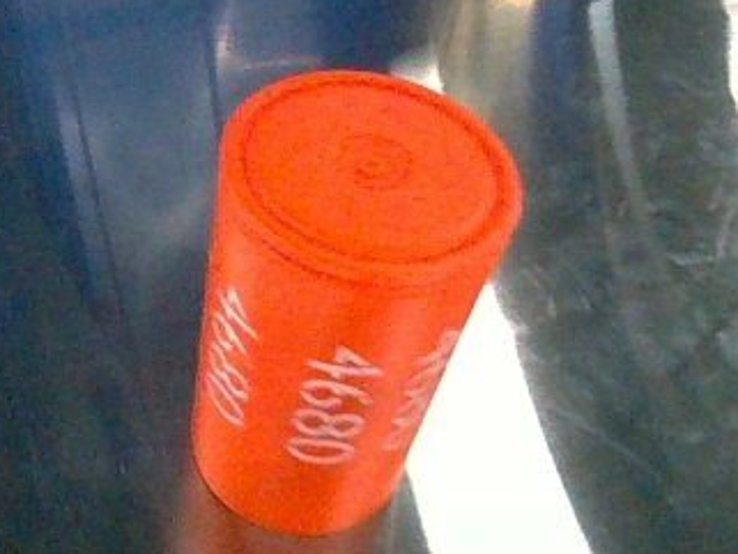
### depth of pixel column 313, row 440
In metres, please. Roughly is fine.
0.16

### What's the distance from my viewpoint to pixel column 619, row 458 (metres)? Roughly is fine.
0.23

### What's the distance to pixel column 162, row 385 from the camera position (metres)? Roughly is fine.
0.21

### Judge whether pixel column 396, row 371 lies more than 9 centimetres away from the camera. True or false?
true

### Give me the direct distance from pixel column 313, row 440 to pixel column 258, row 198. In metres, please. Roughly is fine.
0.05

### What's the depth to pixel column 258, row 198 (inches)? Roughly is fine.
6

